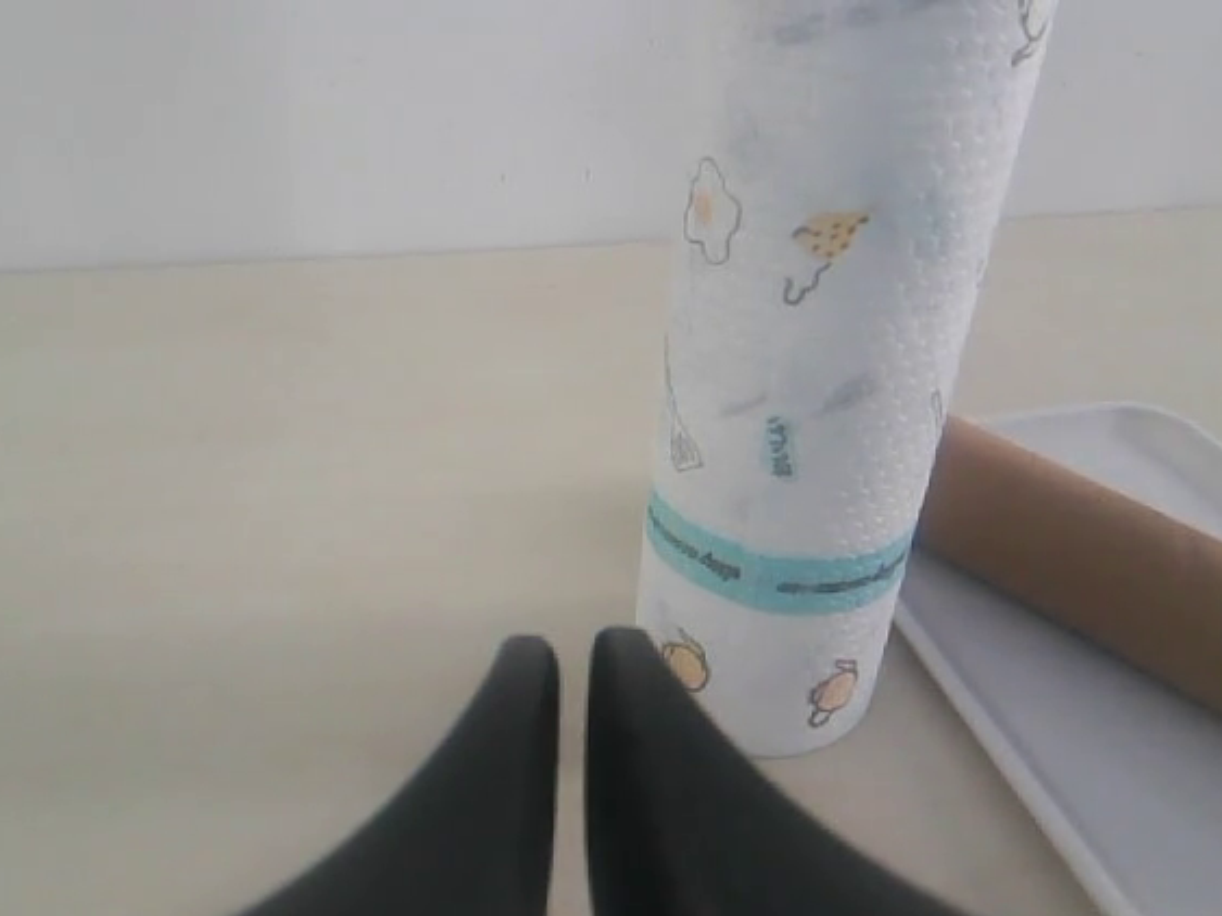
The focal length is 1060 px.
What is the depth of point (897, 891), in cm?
6.8
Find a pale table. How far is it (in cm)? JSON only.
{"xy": [209, 498], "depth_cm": 45.0}
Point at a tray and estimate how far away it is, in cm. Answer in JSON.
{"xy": [1101, 804], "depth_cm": 32.4}
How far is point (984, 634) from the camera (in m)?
0.385
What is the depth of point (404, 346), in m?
0.567
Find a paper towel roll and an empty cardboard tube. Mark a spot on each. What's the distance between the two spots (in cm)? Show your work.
Paper towel roll: pixel (838, 393), depth ≈ 26.8 cm
Empty cardboard tube: pixel (1101, 567), depth ≈ 35.9 cm
Gap in the image plane ≈ 12.1 cm
Depth gap = 35.9 - 26.8 = 9.1 cm
Total distance = √(gap in the image plane² + depth gap²) = √(12.1² + 9.1²) = 15.1 cm
